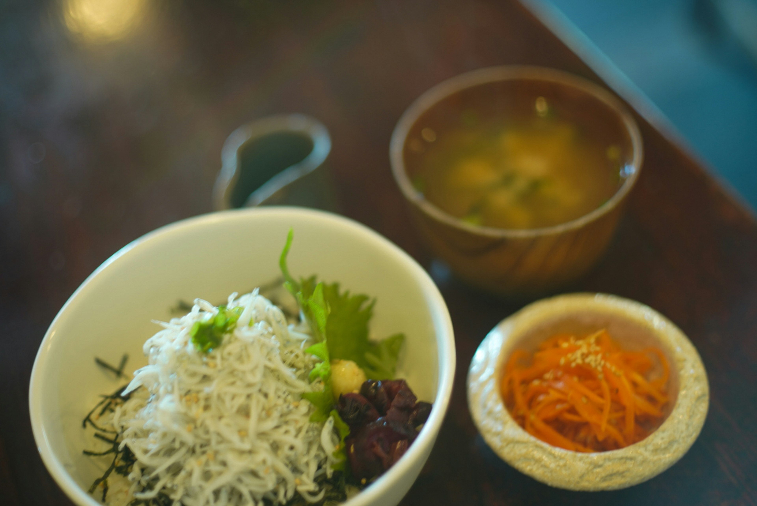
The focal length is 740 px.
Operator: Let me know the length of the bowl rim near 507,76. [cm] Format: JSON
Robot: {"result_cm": 11.4}
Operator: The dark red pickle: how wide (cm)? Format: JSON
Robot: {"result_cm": 3.6}
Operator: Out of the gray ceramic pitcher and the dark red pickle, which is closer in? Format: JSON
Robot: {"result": "dark red pickle"}
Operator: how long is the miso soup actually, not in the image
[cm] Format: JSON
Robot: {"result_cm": 10.6}
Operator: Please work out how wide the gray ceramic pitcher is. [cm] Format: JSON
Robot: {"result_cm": 5.5}
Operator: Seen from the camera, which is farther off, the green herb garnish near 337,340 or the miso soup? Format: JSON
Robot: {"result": "miso soup"}
